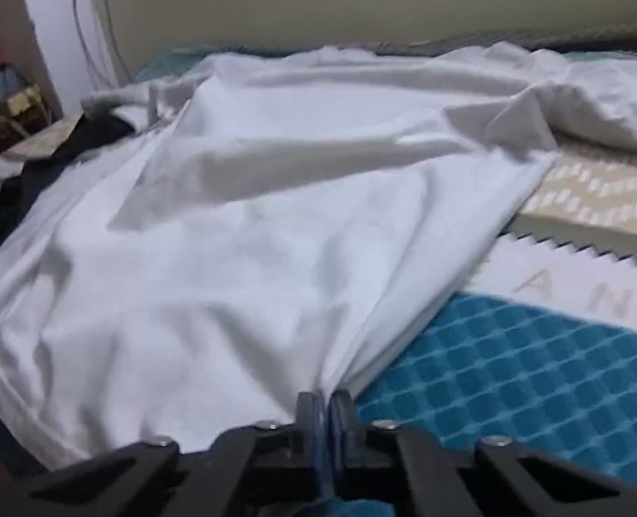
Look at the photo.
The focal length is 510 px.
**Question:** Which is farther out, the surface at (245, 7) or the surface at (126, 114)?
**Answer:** the surface at (245, 7)

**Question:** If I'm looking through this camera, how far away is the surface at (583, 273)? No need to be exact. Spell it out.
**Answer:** two hundred twelve millimetres

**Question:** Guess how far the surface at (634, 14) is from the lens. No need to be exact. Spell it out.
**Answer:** four hundred forty-two millimetres

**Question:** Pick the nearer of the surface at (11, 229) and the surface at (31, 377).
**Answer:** the surface at (31, 377)

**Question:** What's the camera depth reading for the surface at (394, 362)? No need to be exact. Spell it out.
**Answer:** one hundred ninety millimetres

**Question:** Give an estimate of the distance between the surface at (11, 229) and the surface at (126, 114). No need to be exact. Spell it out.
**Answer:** one hundred ninety-one millimetres

